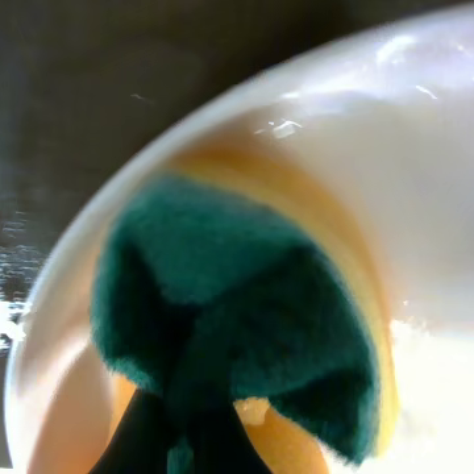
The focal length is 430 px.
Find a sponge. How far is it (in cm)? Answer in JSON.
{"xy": [229, 314], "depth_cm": 8.6}
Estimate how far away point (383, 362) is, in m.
0.10
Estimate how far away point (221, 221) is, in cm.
8.6
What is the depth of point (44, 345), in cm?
10.9
